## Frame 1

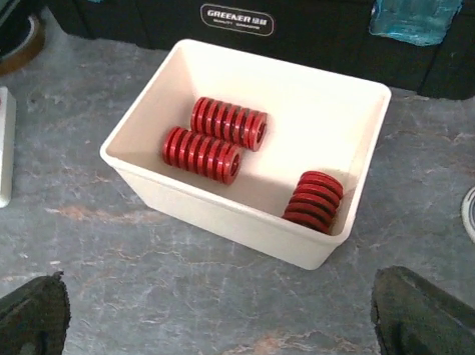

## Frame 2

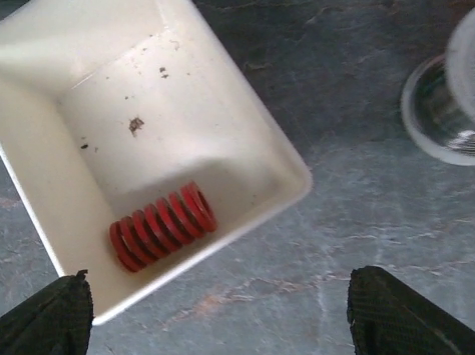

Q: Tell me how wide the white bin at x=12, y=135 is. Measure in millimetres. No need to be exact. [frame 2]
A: 107
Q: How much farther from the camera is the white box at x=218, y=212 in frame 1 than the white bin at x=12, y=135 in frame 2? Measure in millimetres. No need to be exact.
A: 35
